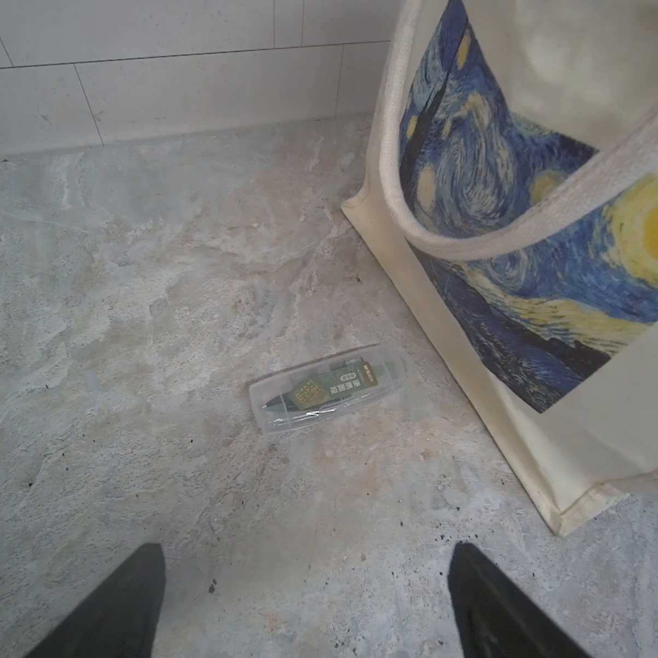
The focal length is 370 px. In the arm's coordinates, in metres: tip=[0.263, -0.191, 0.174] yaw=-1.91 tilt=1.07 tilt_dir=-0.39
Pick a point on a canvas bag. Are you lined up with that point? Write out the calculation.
Canvas bag: pixel (644, 366)
Spot straight below the gripper: (286, 589)
Error right in the picture ≈ 0.162 m
Error up in the picture ≈ 0.078 m
Picture right, in the arm's axes = (cos(yaw), sin(yaw)) = (cos(-1.91), sin(-1.91)) = (-0.333, -0.943)
Picture up, in the arm's axes = (-sin(yaw), cos(yaw)) = (0.943, -0.333)
Move = error right * picture right + error up * picture up = 0.162 * (-0.333, -0.943) + 0.078 * (0.943, -0.333) = (0.020, -0.179) m
Target = tip + move = (0.263, -0.191) + (0.020, -0.179) = (0.283, -0.370) m
Length of the move = sqrt(0.020^2 + (-0.179)^2) = 0.180 m
Lined up (within 0.02 m)? 0.180 >= 0.02, so no
